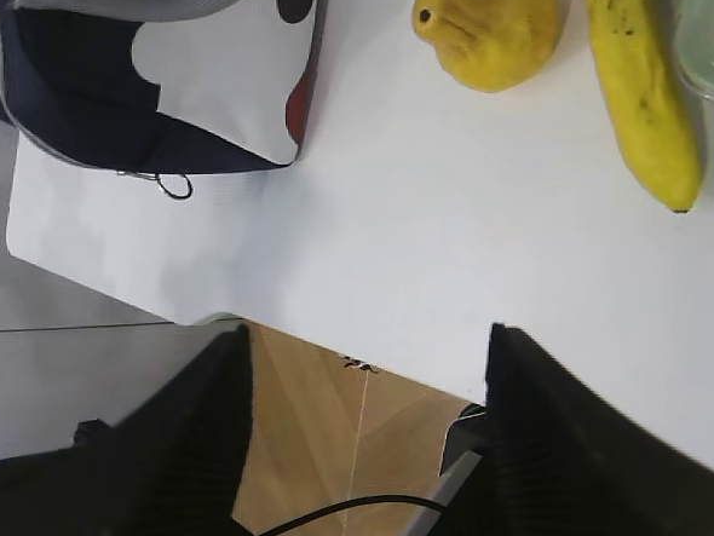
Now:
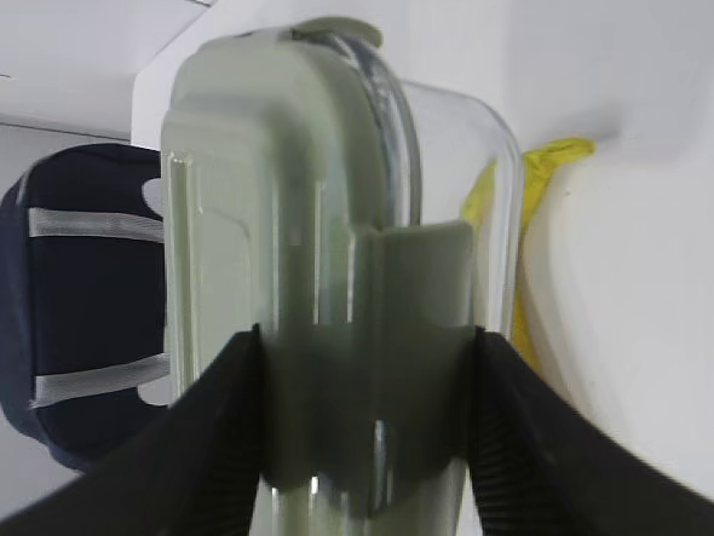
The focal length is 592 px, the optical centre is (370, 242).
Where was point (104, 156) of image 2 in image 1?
out of view
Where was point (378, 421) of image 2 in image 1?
out of view
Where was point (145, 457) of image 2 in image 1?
on the gripper
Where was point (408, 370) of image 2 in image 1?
out of view
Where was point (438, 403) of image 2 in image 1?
moved
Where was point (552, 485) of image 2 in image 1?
on the gripper
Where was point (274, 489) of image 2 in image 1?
moved
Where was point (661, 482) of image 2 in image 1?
on the gripper
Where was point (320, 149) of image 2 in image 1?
out of view
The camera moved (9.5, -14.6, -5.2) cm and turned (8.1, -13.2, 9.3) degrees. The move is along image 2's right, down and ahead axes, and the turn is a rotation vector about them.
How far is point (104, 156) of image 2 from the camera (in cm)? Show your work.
Same point in image 1: out of view, so can't triangulate
Estimated depth ≈ 41.5 cm
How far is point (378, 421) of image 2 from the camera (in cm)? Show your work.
Same point in image 1: out of view, so can't triangulate
Estimated depth ≈ 9.4 cm
